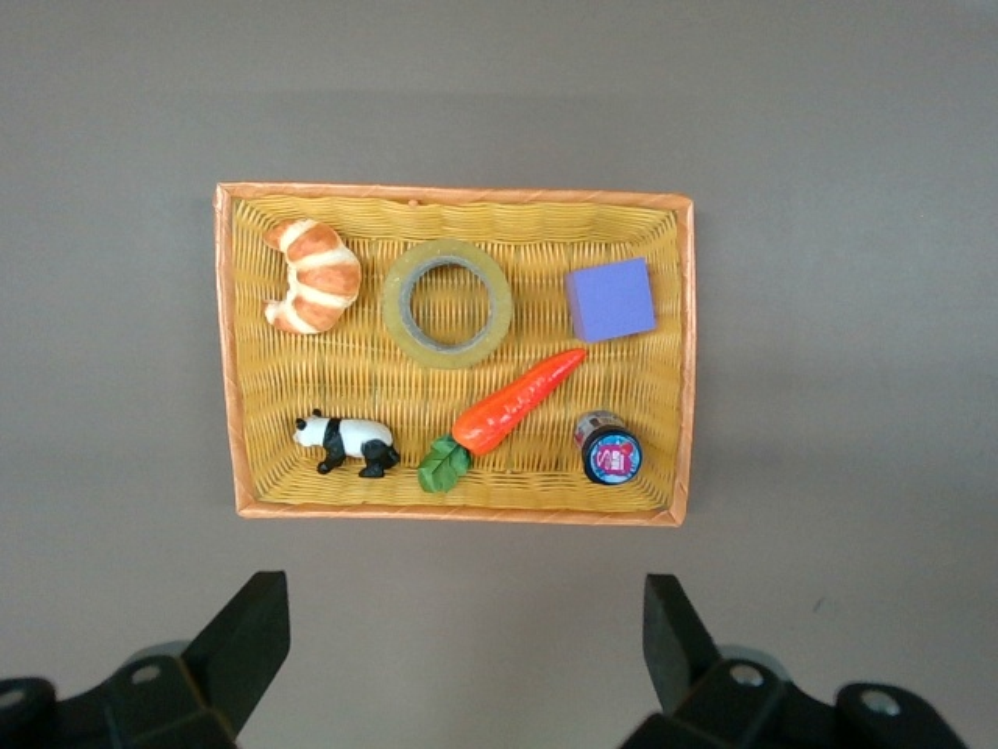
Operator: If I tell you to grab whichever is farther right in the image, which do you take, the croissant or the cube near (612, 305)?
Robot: The cube
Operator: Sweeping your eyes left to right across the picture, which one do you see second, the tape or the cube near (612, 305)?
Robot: The cube
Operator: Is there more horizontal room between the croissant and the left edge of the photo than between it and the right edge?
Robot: No
